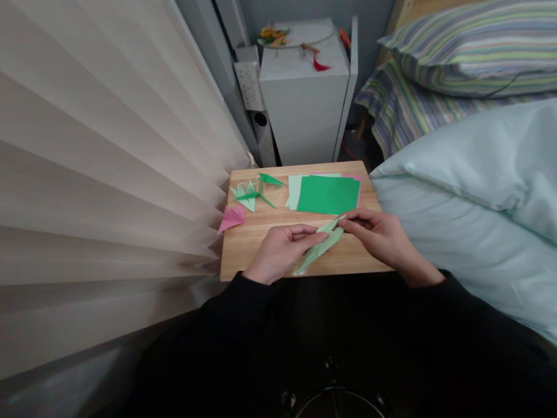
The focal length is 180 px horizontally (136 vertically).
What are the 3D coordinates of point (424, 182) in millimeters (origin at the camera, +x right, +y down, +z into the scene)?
(336, -81, 391)

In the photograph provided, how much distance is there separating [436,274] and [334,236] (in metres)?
0.132

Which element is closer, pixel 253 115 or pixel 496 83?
pixel 496 83

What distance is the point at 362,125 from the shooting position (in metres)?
1.074

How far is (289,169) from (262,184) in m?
0.101

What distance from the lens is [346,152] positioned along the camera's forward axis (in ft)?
3.436

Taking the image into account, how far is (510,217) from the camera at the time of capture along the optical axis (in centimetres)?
27.4

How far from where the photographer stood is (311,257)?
0.855 feet

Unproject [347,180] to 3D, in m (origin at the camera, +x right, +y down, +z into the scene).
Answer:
(0.194, -0.106, 0.499)

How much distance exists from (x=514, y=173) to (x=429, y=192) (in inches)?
4.92

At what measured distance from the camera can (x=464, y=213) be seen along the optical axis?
1.058 feet

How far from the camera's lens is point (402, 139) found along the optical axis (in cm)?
55.5

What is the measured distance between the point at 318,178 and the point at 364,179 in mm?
128

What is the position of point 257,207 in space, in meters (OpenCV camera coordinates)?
(-0.053, -0.007, 0.501)

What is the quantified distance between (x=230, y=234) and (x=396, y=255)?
37.1cm

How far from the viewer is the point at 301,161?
82.8cm

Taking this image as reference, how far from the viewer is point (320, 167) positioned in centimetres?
53.9

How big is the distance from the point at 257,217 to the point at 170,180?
220mm

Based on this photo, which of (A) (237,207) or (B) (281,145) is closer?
(A) (237,207)

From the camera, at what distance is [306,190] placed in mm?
501
